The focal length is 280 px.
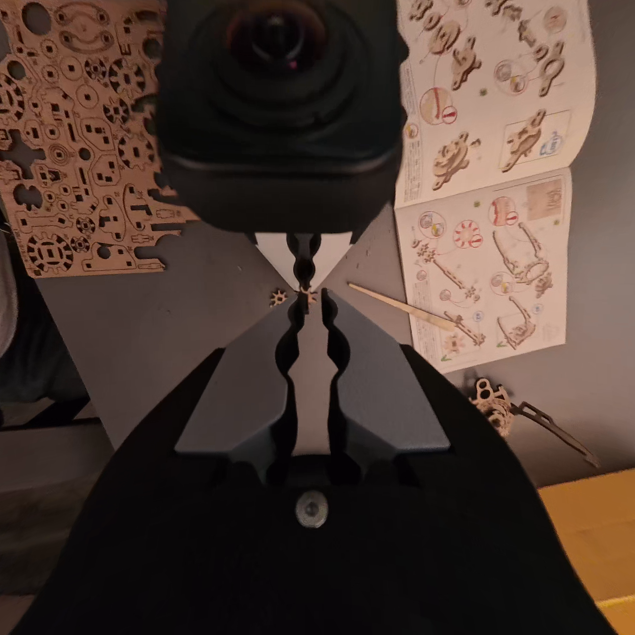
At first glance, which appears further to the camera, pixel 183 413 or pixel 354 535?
pixel 183 413

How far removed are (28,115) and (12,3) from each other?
2.29 inches

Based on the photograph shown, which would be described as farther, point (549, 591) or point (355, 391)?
point (355, 391)

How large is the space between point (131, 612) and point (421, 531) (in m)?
0.046

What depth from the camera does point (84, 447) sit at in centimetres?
37.2

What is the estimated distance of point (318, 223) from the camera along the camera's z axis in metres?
0.056

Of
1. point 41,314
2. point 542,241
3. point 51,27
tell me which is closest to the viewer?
point 51,27

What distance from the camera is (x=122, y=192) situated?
7.76 inches

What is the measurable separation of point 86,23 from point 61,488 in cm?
150.9

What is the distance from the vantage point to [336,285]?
0.231 meters

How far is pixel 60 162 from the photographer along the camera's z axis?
0.189m

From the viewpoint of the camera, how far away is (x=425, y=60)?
0.181m

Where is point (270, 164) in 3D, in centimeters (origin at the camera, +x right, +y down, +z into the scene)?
(-0.8, -2.4, 4.3)

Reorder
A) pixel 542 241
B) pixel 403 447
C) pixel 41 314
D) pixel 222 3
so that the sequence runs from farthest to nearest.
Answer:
pixel 41 314 → pixel 542 241 → pixel 403 447 → pixel 222 3

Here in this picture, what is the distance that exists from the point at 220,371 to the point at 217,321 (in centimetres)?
15.7

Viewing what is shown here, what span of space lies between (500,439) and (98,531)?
86 mm

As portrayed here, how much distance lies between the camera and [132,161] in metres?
0.192

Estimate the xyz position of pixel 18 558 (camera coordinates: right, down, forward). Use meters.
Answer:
(-1.229, 0.991, 1.125)

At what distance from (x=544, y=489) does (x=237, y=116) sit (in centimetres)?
43.4

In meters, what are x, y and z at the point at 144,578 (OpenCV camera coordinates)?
(-0.027, 0.040, 0.042)

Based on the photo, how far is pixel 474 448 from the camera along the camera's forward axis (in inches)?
2.53

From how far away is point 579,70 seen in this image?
0.607 feet

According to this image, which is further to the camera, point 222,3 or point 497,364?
point 497,364
